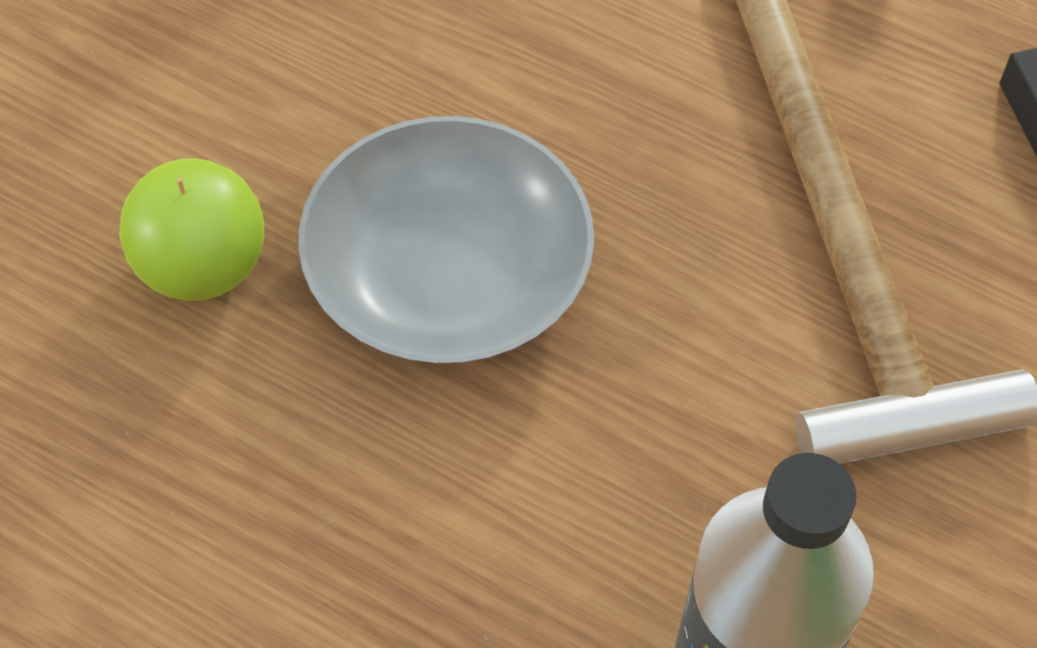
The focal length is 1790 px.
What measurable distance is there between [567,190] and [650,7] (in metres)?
0.151

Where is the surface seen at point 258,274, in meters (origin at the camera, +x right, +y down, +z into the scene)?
(-0.129, -0.025, 0.887)

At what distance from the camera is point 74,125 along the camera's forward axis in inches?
36.70

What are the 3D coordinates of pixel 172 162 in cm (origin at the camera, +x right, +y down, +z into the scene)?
(-16.5, -7.7, 85.4)

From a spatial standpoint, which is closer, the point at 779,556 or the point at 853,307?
the point at 779,556

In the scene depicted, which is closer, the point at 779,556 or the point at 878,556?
the point at 779,556

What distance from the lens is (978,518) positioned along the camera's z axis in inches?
32.45

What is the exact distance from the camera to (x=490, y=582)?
2.641 ft

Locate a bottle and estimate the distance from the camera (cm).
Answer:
[782,564], 62.0 cm

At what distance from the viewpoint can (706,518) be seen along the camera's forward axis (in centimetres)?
82.2

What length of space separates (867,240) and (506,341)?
184 millimetres

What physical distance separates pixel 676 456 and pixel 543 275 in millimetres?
113

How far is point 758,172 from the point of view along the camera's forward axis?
3.026 ft

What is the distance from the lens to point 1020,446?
2.767 feet

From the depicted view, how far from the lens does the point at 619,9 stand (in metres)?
0.977

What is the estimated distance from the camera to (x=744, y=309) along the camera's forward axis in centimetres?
88.0

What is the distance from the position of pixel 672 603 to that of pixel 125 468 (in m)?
0.260

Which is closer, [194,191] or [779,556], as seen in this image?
[779,556]
